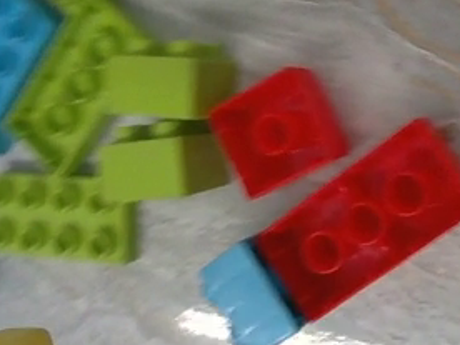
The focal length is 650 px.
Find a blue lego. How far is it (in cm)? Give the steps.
Pixel: (245, 300)
Edges: (221, 316), (279, 282)
Apparent size = sqrt((279 - 221)^2 + (316 - 282)^2) = 67 px
True size: about 2.1 cm
Depth = focal length * true size / apparent size = 650 * 2.1 / 67 = 20.4 cm
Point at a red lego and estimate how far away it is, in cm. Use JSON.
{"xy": [367, 215], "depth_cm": 19.6}
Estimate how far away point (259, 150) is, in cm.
20.5
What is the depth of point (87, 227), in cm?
24.1
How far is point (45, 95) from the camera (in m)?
0.248
